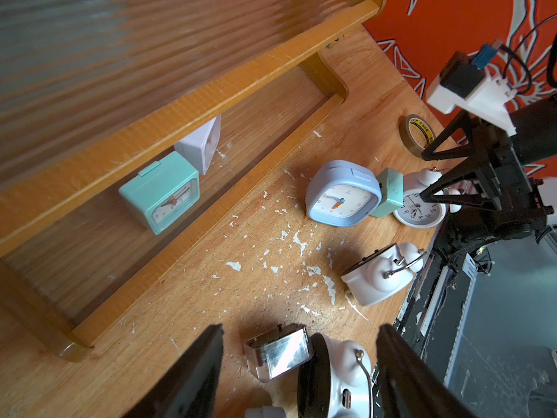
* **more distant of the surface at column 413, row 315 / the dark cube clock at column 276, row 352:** The surface at column 413, row 315
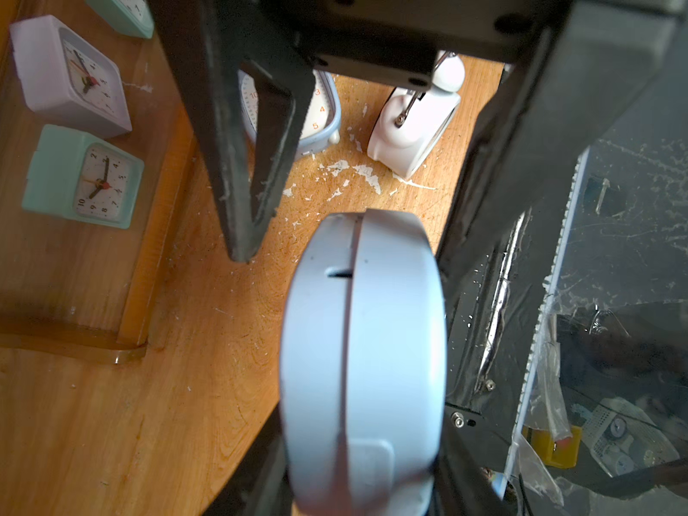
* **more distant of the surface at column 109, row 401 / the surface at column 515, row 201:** The surface at column 109, row 401
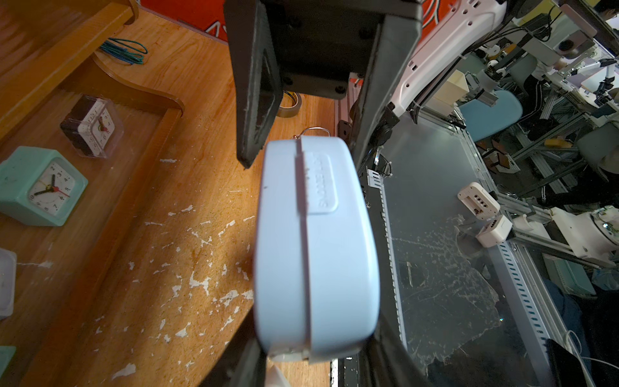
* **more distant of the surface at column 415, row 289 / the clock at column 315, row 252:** The surface at column 415, row 289
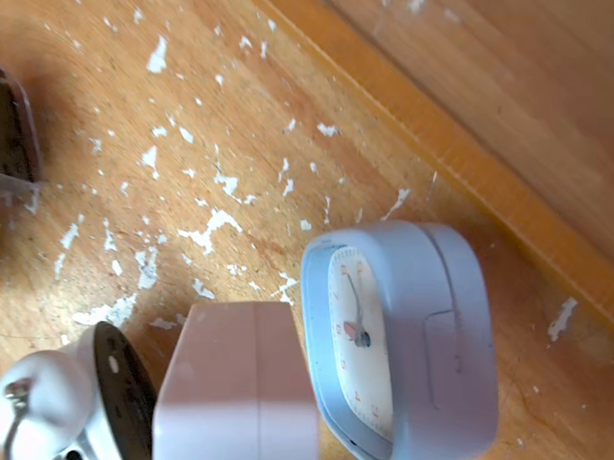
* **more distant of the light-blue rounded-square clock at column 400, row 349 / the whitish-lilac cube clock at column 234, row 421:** The light-blue rounded-square clock
